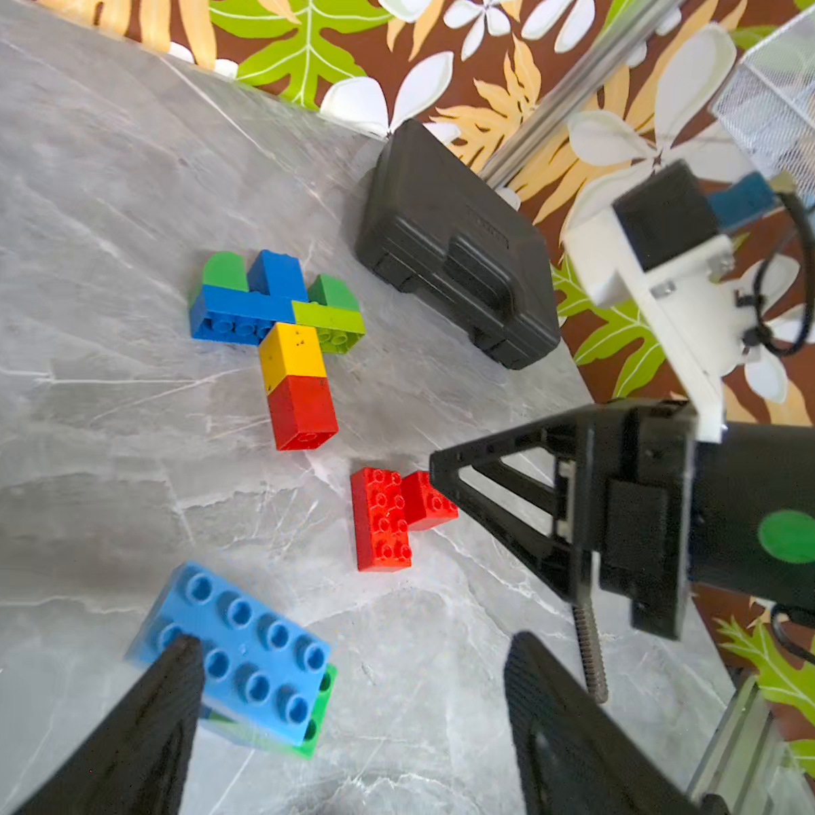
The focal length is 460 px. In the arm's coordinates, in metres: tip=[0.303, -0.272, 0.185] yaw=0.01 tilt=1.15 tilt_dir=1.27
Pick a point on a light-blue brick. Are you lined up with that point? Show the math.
Light-blue brick: at (242, 655)
Going straight down, the gripper lands at: (223, 686)
Gap right in the image ~ 0.005 m
Gap up in the image ~ 0.008 m
Image right, in the arm's axes = (cos(yaw), sin(yaw)) = (cos(0.01), sin(0.01)) = (1.000, 0.010)
Image up, in the arm's axes = (-sin(yaw), cos(yaw)) = (-0.010, 1.000)
Move = gap right * image right + gap up * image up = 0.005 * (1.000, 0.010) + 0.008 * (-0.010, 1.000) = (0.005, 0.008) m
Target = tip + move = (0.303, -0.272) + (0.005, 0.008) = (0.308, -0.264) m
Distance to move = sqrt(0.005**2 + 0.008**2) = 0.009 m
Lined up (within 0.02 m)? 0.009 < 0.02, so yes
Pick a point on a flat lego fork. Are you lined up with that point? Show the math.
Flat lego fork: at (280, 339)
Going straight down, the gripper lands at: (223, 686)
Gap right in the image ~ 0.032 m
Gap up in the image ~ 0.194 m
Image right, in the arm's axes = (cos(yaw), sin(yaw)) = (cos(0.01), sin(0.01)) = (1.000, 0.010)
Image up, in the arm's axes = (-sin(yaw), cos(yaw)) = (-0.010, 1.000)
Move = gap right * image right + gap up * image up = 0.032 * (1.000, 0.010) + 0.194 * (-0.010, 1.000) = (0.030, 0.194) m
Target = tip + move = (0.303, -0.272) + (0.030, 0.194) = (0.333, -0.078) m
Distance to move = sqrt(0.030**2 + 0.194**2) = 0.196 m
Lined up (within 0.02 m)? 0.196 >= 0.02, so no
